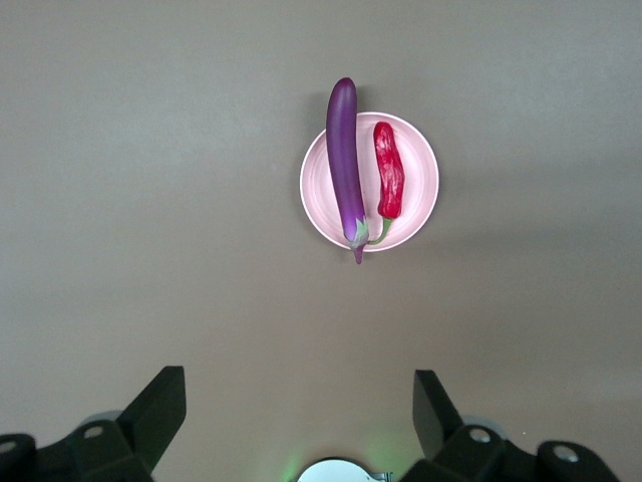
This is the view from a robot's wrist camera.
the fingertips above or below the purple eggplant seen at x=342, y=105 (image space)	below
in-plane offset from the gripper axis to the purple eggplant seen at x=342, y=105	right by 3.3 cm; up by 21.0 cm
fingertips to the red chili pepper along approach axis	39.2 cm
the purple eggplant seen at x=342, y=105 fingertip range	40.9 cm
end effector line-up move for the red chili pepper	right by 9.9 cm; up by 14.7 cm
